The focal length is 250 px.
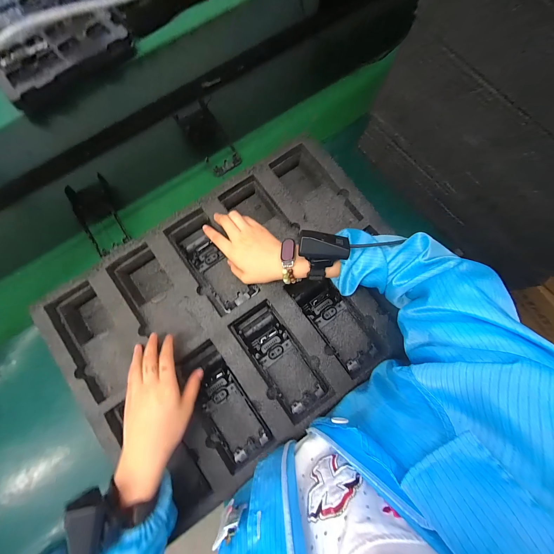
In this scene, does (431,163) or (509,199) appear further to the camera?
(431,163)

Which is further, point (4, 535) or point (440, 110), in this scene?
point (4, 535)

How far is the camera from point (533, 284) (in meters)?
0.449

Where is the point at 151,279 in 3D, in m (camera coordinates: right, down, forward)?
(-0.251, 0.006, 0.501)

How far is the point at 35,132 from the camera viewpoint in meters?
0.635

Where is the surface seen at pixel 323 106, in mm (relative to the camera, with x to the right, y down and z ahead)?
(111, -406, 597)

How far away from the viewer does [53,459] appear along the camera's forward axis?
0.485m

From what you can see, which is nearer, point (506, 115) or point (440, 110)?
point (506, 115)

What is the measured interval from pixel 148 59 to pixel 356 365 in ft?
3.058

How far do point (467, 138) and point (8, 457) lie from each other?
3.186ft

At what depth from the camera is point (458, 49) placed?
1.111 feet

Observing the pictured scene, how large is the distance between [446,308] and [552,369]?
0.101 meters

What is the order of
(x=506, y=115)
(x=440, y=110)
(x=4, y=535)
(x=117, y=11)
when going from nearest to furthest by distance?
(x=506, y=115) → (x=440, y=110) → (x=4, y=535) → (x=117, y=11)

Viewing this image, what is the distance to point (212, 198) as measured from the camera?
46.0 cm

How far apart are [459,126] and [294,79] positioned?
552 mm

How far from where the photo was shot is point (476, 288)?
0.906 ft

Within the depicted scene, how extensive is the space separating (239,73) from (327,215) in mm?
462

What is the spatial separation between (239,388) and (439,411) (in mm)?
282

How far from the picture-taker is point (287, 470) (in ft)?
0.919

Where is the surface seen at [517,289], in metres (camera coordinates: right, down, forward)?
(0.451, 0.023, 0.471)

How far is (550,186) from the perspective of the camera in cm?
35.6

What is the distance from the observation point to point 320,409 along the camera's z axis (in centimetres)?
39.6

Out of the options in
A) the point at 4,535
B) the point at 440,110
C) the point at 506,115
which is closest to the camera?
the point at 506,115
